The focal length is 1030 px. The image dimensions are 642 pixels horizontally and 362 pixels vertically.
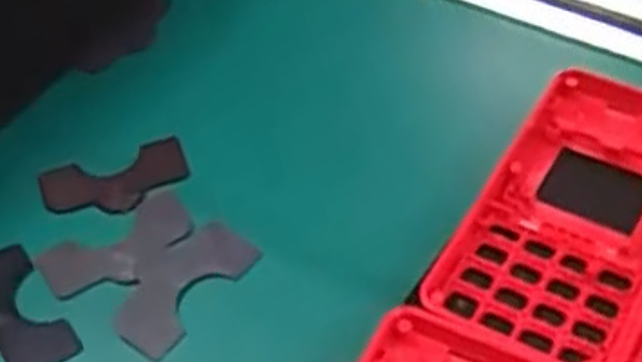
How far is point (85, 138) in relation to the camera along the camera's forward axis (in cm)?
40.7

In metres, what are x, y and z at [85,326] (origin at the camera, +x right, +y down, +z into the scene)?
(-0.081, 0.050, 0.357)

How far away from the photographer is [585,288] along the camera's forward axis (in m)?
0.339

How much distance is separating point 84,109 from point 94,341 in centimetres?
10.6

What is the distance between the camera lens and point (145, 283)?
14.41 inches

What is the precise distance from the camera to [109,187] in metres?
0.397

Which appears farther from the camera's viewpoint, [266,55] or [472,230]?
[266,55]

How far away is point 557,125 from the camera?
38.6 cm

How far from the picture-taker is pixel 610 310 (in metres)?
0.336

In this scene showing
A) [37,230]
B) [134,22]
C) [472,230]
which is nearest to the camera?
[472,230]

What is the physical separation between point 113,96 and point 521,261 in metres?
0.179

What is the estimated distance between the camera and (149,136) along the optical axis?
16.08 inches

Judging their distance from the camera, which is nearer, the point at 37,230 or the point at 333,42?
the point at 37,230

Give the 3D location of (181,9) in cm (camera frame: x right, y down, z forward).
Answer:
(-6.4, -7.8, 46.9)

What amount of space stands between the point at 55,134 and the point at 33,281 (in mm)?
68

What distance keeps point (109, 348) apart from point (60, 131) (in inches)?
4.03

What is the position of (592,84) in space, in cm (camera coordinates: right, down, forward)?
(10.2, -3.7, 39.0)

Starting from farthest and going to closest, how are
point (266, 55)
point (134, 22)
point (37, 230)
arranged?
point (134, 22), point (266, 55), point (37, 230)

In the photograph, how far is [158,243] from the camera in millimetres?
377

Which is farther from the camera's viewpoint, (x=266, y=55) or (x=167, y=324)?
(x=266, y=55)

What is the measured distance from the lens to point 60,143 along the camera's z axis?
40.7cm

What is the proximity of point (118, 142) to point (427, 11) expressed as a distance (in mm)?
154

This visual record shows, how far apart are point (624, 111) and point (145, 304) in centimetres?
19.1
